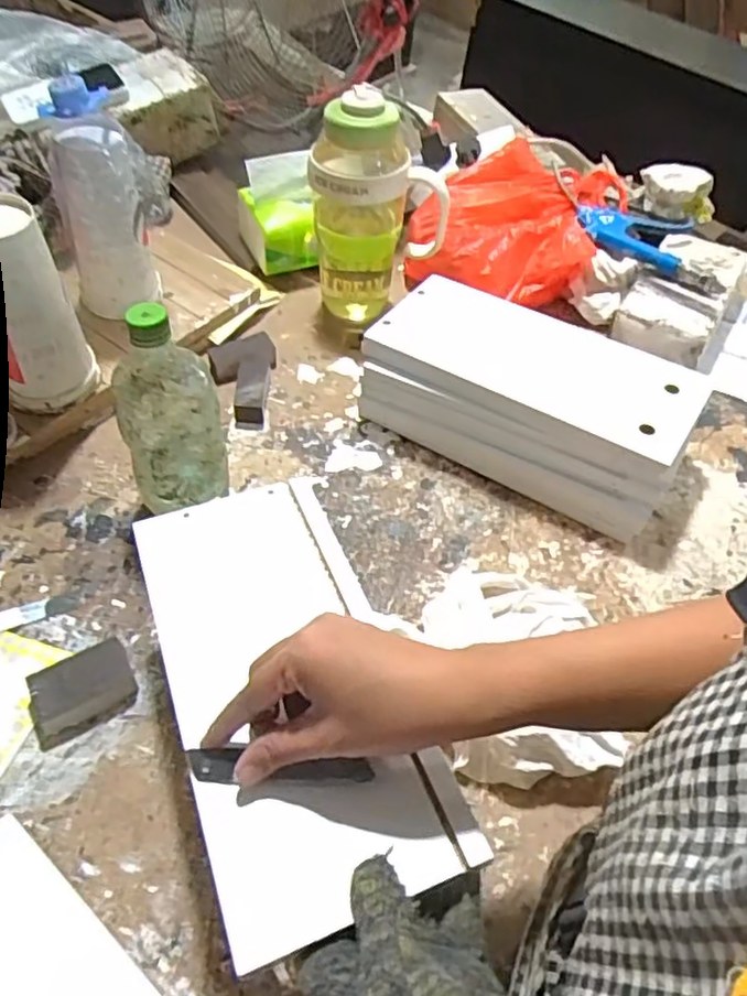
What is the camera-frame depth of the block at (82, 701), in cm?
51.3
